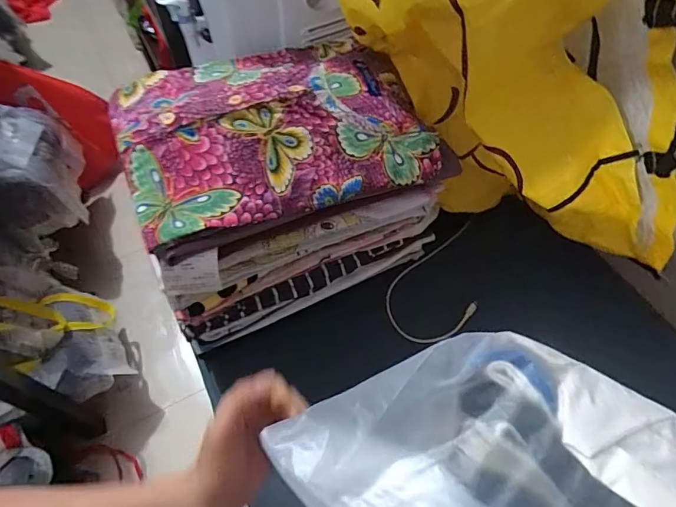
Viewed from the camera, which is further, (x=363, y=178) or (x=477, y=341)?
(x=363, y=178)

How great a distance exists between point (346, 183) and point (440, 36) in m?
0.187

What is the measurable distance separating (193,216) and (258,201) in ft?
0.215

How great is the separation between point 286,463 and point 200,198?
28.5cm

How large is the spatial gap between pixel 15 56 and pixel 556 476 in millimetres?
2515

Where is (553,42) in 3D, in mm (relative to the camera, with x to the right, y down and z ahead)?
(222, -217, 465)

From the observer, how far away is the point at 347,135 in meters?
0.500

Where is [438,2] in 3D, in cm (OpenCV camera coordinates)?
(9.7, -24.2, 43.6)

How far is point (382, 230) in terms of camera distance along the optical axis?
1.940ft

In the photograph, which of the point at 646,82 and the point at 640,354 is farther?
the point at 640,354

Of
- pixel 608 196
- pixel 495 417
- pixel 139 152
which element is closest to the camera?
pixel 495 417

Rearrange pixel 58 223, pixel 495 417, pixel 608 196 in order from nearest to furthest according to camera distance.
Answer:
pixel 495 417 → pixel 608 196 → pixel 58 223

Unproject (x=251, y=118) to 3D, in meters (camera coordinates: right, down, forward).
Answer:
(-0.094, -0.146, 0.489)

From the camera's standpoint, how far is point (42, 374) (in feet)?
3.636

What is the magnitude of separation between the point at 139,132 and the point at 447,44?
1.127 feet

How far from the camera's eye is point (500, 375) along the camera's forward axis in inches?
10.76

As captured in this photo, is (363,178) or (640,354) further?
(640,354)

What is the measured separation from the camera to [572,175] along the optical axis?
51.6cm

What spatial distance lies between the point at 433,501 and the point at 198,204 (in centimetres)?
34.2

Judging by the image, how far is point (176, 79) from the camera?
547mm

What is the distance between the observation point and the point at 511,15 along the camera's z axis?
1.422 feet

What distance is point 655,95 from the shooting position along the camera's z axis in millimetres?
497

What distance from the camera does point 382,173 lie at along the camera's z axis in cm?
50.2
